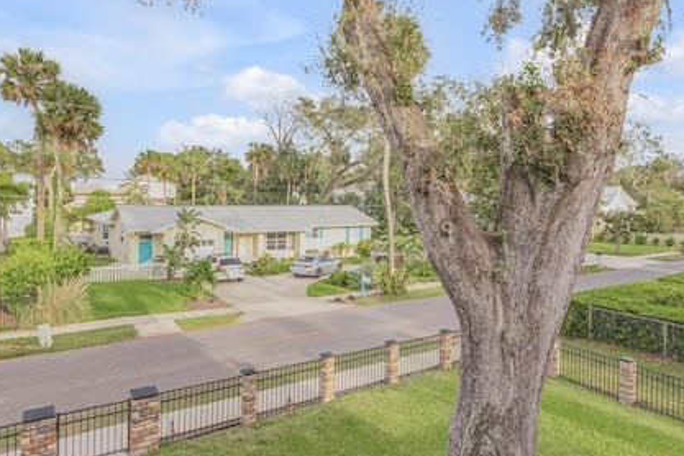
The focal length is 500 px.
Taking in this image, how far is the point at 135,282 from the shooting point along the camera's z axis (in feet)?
72.8

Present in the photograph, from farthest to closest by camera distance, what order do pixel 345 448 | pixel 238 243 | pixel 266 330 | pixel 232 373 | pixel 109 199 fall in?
pixel 109 199, pixel 238 243, pixel 266 330, pixel 232 373, pixel 345 448

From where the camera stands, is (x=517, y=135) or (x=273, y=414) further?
(x=273, y=414)

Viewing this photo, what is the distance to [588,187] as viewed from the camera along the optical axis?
423cm

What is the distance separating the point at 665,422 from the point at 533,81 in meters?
8.48

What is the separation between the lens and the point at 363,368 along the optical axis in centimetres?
1229

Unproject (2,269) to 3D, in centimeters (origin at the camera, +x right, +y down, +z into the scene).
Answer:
(-1080, 130, 1653)

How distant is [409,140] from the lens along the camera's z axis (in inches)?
181

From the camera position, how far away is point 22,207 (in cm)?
4493

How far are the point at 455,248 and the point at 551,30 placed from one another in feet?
8.18

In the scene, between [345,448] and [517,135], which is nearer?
[517,135]

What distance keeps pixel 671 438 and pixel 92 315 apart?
16.4 metres

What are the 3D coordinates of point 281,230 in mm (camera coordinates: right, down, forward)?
(-3631, 105, 30591)

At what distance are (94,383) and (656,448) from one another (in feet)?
36.3

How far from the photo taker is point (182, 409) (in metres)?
10.1

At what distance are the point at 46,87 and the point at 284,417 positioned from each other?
19.3 meters

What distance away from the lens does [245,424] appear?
944 centimetres

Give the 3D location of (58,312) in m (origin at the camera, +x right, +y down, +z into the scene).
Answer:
(-8.85, 2.61, 16.22)

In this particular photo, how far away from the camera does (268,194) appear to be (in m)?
43.1

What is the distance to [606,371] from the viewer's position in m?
12.1

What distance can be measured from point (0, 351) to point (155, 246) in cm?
1346

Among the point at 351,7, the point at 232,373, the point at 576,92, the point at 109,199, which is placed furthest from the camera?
the point at 109,199

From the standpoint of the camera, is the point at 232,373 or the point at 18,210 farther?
the point at 18,210
